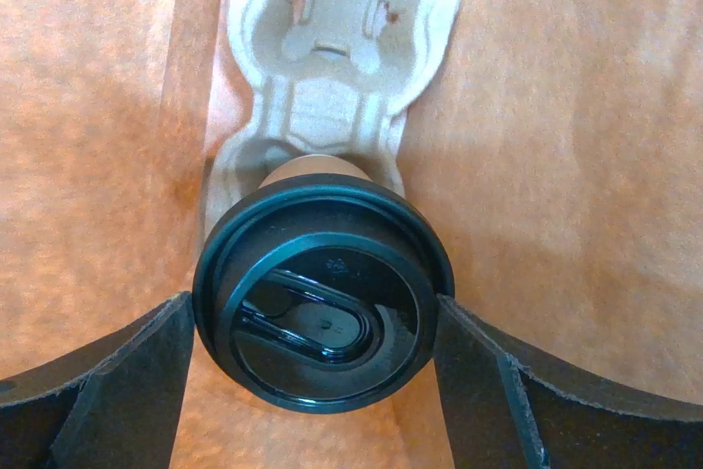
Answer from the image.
Input: Find the true width of the black lid.
Output: Somewhere near 7.6 cm.
